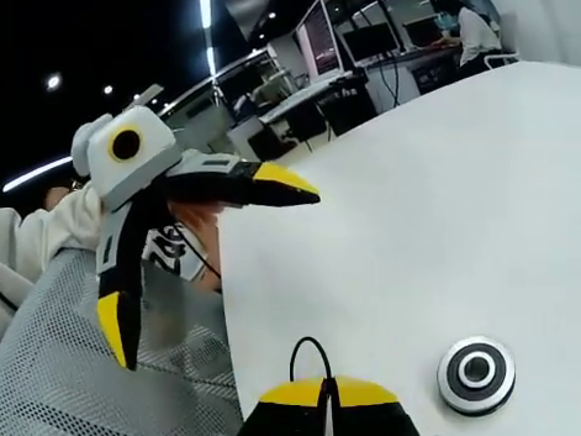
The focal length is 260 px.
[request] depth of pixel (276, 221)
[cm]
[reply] Estimated at 36.4cm.
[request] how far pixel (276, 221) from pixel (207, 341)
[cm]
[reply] Estimated: 18.7cm.
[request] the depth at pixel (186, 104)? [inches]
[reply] Somewhere near 175.2in.
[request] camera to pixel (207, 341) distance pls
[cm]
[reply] Somewhere near 23.1cm.
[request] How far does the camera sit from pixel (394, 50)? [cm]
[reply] 219.9cm, roughly.
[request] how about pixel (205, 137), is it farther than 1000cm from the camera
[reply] No.
